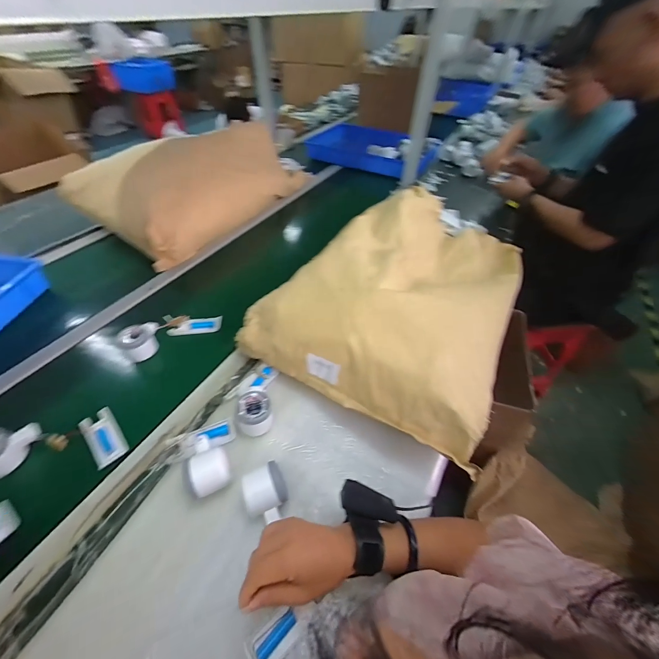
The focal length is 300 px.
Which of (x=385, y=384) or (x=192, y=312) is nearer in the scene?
(x=385, y=384)

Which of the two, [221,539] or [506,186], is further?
[506,186]

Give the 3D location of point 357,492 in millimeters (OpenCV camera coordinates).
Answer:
(36, 206, 379)

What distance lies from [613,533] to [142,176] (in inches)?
71.16

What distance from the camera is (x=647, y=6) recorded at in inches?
26.34

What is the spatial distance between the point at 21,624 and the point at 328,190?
4.552 feet

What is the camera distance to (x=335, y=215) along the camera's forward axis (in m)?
1.348

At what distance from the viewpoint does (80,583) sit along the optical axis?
1.255ft

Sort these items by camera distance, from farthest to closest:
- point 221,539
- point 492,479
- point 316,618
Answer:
1. point 492,479
2. point 221,539
3. point 316,618

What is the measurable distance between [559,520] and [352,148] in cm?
181.7

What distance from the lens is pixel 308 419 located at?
53.7cm

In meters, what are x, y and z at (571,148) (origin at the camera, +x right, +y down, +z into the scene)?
(0.872, -0.652, 1.082)

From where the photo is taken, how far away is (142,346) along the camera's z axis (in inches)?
23.71

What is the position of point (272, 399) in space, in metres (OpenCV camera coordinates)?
(-0.105, 0.127, 0.550)

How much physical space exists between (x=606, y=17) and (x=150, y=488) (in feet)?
4.700

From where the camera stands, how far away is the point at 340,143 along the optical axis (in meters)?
1.490

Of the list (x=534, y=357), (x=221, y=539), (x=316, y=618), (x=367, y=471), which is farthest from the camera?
(x=534, y=357)

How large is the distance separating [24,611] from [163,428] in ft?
0.805

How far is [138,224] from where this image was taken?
29.56 inches

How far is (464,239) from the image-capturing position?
844 mm

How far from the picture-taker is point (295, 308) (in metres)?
0.541

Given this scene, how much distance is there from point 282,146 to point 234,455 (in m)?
1.535

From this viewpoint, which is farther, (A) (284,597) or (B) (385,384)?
(B) (385,384)
